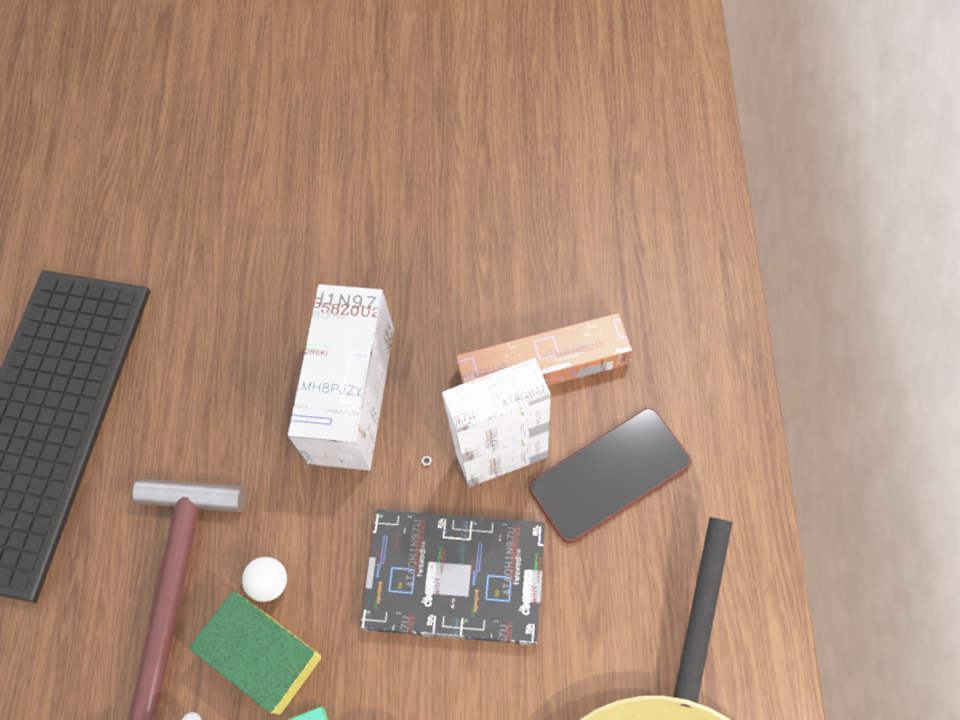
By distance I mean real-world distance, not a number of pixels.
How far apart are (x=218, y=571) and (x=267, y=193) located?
1.473 ft

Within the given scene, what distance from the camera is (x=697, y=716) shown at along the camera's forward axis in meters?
0.895

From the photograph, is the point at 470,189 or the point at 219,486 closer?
the point at 219,486

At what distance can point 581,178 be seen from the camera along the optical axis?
1165mm

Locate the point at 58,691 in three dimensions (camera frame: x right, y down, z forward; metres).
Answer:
(-0.411, 0.323, 0.964)

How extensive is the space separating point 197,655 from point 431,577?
23.2 centimetres

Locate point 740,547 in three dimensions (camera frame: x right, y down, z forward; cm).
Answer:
(26.0, 18.7, 98.7)

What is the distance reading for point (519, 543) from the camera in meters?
0.982

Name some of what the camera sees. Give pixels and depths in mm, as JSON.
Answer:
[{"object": "sponge", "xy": [255, 653], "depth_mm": 931}, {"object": "keyboard", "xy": [56, 412], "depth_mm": 1065}]

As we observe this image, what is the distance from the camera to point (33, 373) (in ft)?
3.549

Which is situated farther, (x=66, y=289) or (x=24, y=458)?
(x=66, y=289)

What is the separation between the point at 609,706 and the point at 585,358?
34.5 centimetres

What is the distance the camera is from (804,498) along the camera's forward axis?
5.277ft

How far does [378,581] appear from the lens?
97.4cm

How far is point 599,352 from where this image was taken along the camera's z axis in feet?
3.397

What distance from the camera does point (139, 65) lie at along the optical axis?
1.264 metres

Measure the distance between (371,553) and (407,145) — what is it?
19.65 inches
